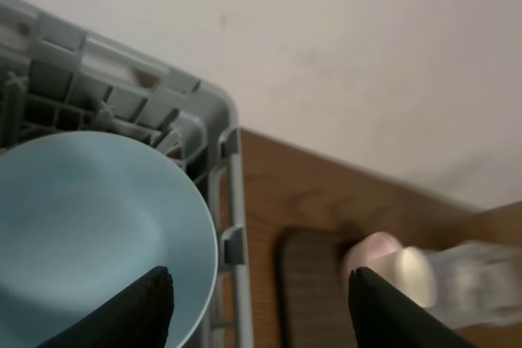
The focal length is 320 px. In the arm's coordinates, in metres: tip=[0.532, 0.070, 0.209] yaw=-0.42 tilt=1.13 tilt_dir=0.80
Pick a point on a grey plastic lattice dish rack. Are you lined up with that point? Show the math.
Grey plastic lattice dish rack: pixel (44, 80)
Spot straight below the gripper: (90, 333)
Error right in the image ≈ -0.096 m
Error up in the image ≈ 0.180 m
Image right, in the arm's axes = (cos(yaw), sin(yaw)) = (cos(-0.42), sin(-0.42)) = (0.913, -0.408)
Image up, in the arm's axes = (-sin(yaw), cos(yaw)) = (0.408, 0.913)
Move = error right × image right + error up × image up = -0.096 × (0.913, -0.408) + 0.180 × (0.408, 0.913) = (-0.014, 0.204) m
Goal = tip + move = (0.532, 0.070) + (-0.014, 0.204) = (0.518, 0.274) m
Distance to move = √((-0.014)² + 0.204²) = 0.204 m
Lined up (within 0.02 m)? 0.204 ≥ 0.02, so no
